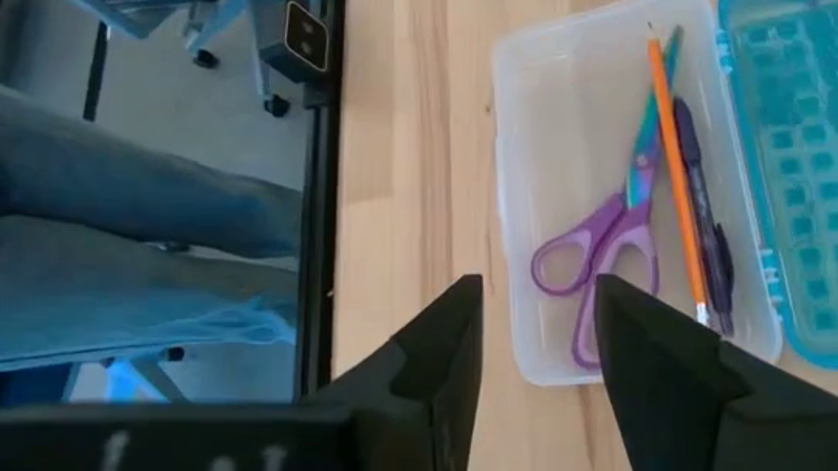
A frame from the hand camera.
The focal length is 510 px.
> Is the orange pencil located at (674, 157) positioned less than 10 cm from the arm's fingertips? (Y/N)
N
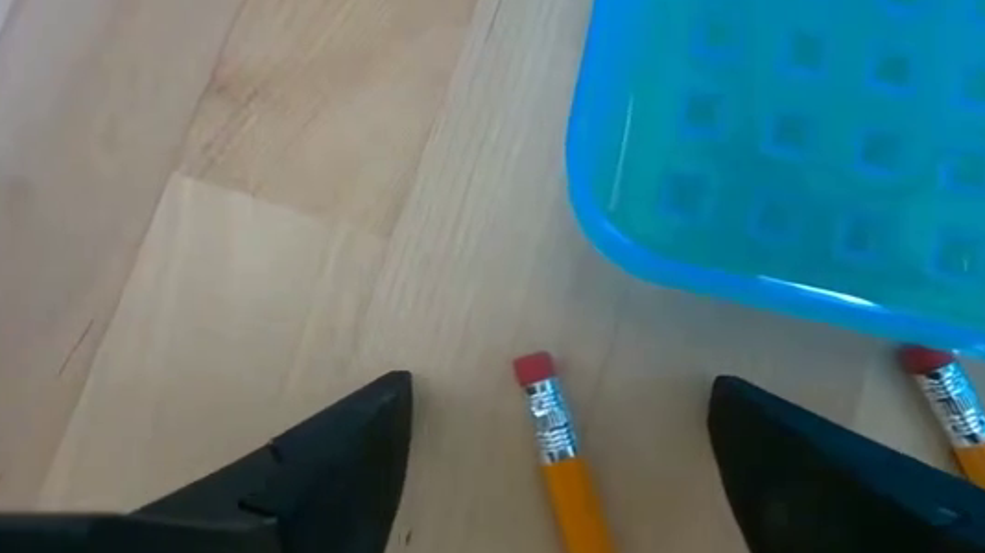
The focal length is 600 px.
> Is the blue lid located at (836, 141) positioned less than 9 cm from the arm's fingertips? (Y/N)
Y
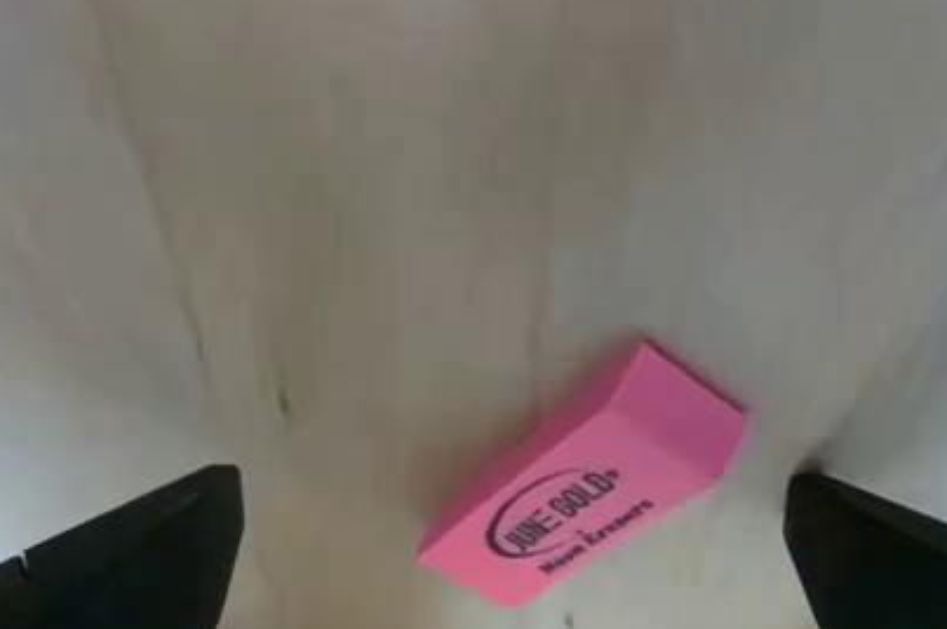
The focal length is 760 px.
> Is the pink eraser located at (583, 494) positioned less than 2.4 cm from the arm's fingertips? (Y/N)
Y
